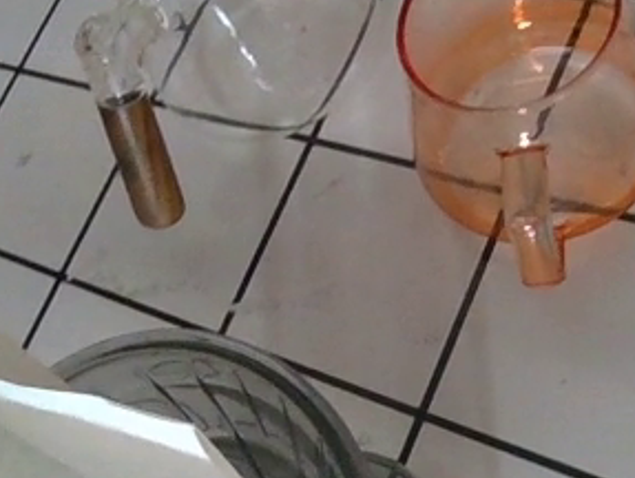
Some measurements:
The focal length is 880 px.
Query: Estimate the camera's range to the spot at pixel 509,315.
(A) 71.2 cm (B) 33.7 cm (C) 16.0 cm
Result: B
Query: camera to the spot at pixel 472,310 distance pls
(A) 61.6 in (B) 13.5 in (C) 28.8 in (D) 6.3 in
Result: B
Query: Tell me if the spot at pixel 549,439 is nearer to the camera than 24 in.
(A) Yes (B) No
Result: A
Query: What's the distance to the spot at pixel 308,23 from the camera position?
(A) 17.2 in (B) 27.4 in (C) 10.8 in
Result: A
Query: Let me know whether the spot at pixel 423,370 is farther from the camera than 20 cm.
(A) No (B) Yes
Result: B
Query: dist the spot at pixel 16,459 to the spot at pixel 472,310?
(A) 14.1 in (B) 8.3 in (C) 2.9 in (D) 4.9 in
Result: B
